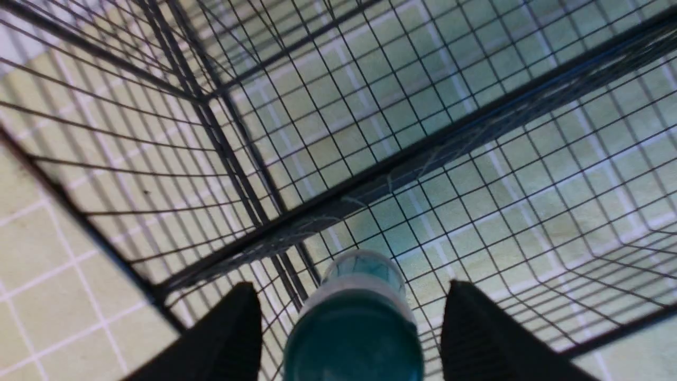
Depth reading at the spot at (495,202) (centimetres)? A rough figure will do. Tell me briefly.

It's about 25 centimetres away.

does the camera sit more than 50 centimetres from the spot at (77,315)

no

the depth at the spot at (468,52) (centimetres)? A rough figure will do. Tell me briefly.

I'd say 25 centimetres.

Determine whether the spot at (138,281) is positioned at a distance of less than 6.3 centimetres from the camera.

no

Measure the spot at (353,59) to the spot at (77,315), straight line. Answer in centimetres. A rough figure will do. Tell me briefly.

21 centimetres or so.

